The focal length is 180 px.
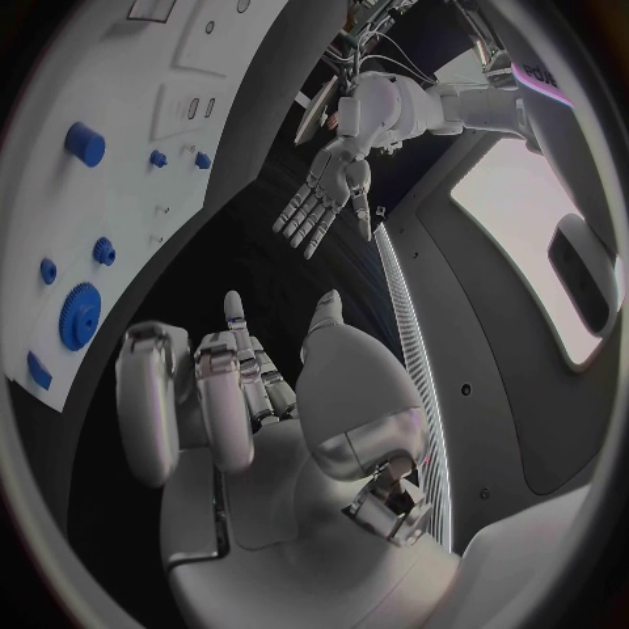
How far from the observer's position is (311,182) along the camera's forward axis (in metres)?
0.276

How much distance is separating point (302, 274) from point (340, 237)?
90.9 cm

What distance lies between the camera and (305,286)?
104.1cm

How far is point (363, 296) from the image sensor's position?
4.850 ft

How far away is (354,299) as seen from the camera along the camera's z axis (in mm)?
1357

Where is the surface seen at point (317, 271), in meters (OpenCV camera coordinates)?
(0.055, -0.236, 1.192)

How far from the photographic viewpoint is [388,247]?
2497 mm

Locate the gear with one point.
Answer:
(79,316)

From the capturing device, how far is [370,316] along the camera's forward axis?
1412 millimetres

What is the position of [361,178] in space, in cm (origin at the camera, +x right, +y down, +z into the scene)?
(8.0, -16.9, 23.7)

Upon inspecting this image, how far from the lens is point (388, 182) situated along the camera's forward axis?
91.32 inches

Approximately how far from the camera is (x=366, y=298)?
150.5cm

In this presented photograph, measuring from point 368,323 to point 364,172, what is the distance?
1.205m

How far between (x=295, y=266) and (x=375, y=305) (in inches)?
34.19
